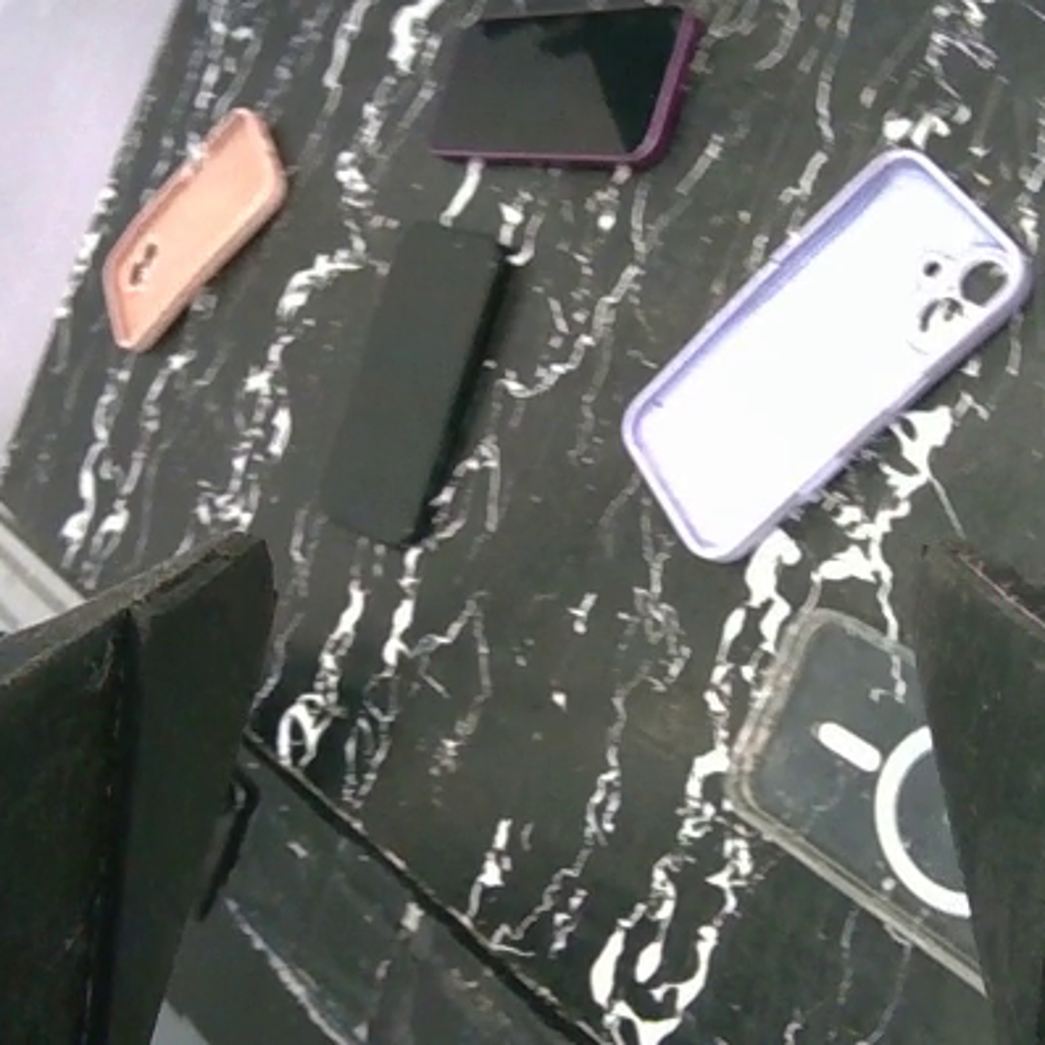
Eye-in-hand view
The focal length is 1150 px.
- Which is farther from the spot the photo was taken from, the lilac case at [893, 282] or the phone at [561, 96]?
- the phone
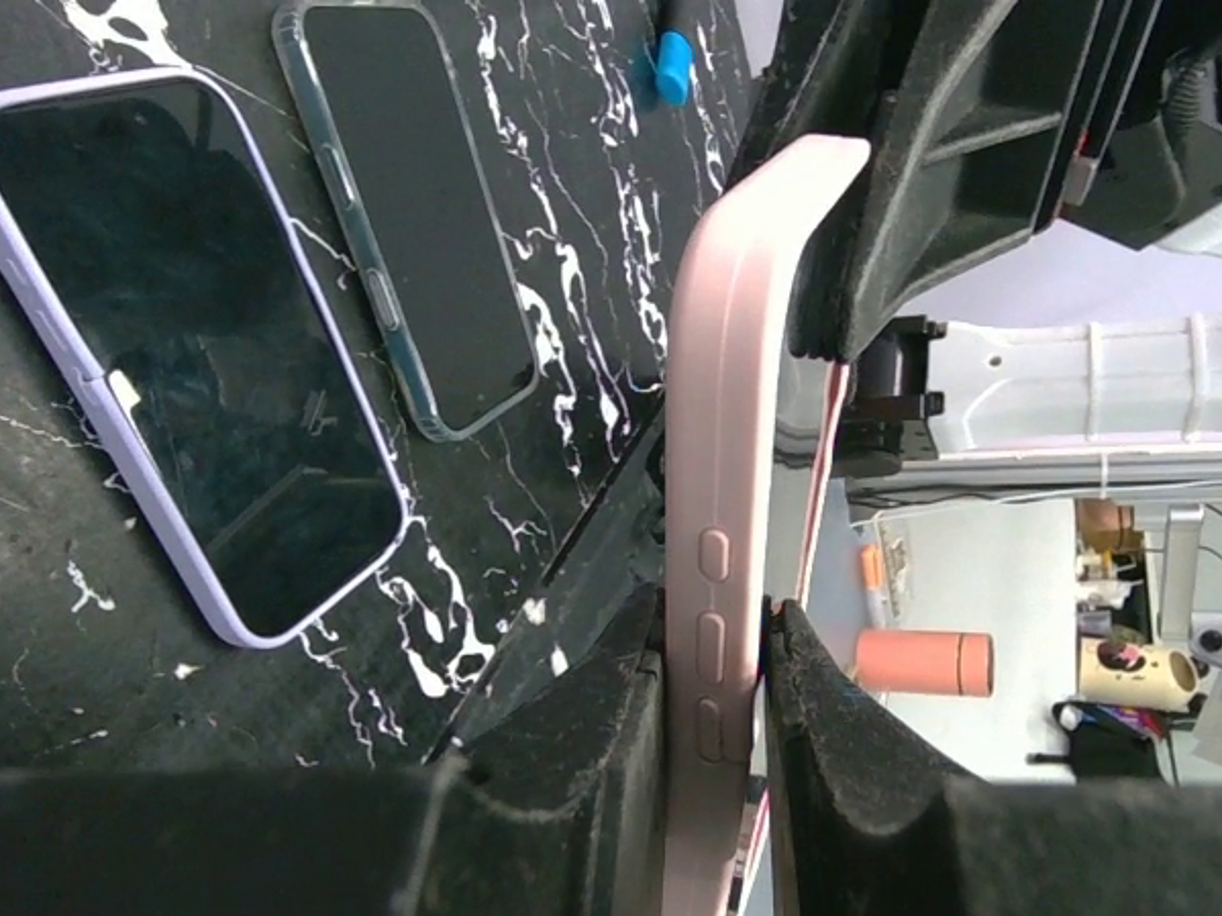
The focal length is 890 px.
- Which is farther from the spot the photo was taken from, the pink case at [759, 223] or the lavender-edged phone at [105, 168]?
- the lavender-edged phone
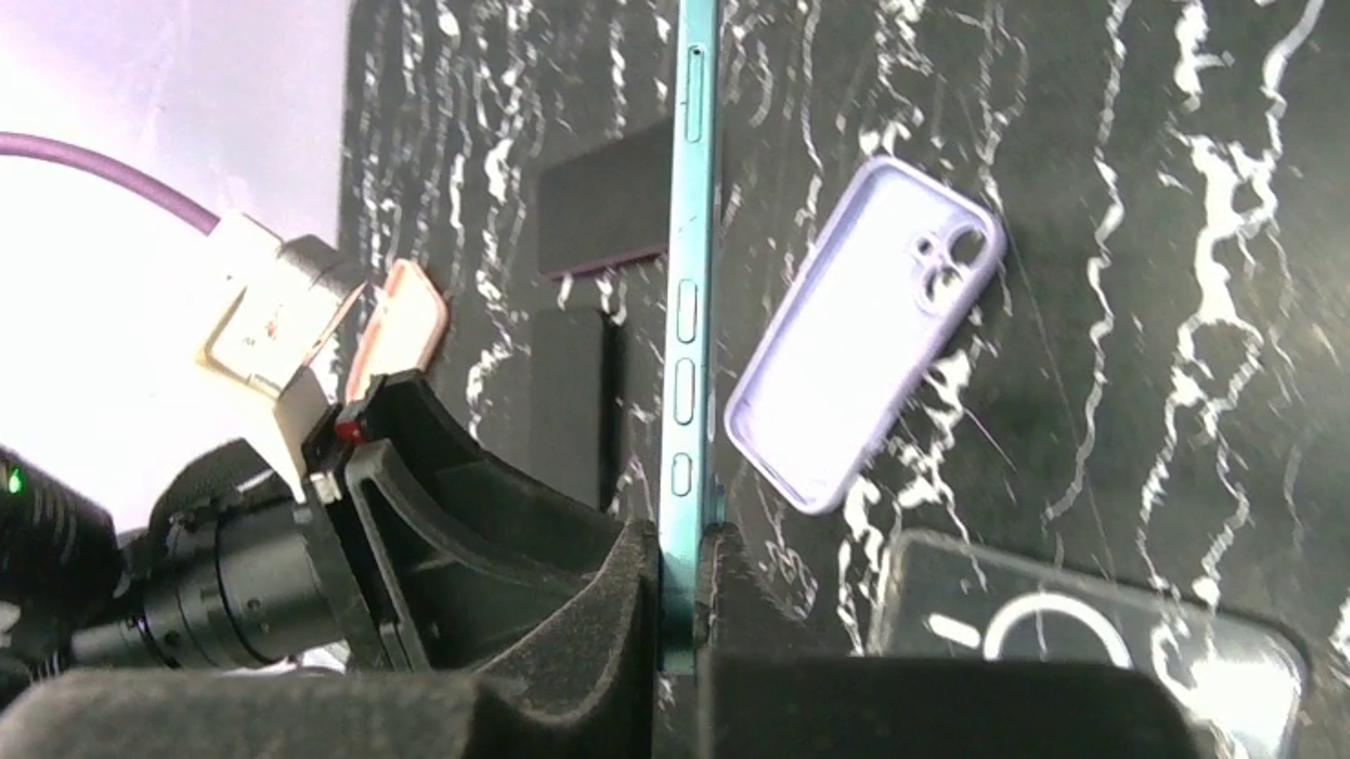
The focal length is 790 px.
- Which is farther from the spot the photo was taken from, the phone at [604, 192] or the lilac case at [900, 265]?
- the phone
